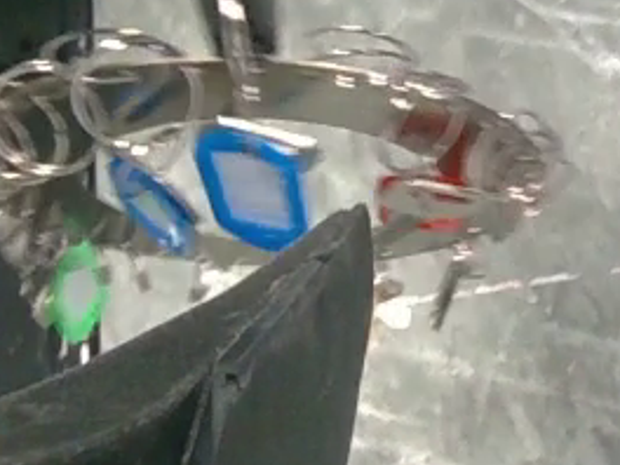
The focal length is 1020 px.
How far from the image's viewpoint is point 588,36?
1.739 ft

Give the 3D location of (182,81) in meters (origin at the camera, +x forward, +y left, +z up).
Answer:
(0.207, 0.024, 0.030)

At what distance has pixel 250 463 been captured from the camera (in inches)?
3.79

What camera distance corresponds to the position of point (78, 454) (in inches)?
2.74

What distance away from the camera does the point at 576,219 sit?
19.47 inches

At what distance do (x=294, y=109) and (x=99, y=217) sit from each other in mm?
53

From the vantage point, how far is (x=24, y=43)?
529mm

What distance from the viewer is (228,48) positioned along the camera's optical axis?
0.196 metres

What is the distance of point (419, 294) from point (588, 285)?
0.082 meters

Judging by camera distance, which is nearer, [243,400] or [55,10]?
[243,400]

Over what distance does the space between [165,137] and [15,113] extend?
33 millimetres

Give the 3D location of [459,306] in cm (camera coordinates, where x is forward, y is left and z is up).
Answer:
(48.3, -7.1, -3.5)

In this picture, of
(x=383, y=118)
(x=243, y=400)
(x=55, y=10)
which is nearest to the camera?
(x=243, y=400)

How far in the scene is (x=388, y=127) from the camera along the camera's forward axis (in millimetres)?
212

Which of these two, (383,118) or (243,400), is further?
(383,118)

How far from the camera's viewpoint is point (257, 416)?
0.098m

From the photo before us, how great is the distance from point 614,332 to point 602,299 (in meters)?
0.017
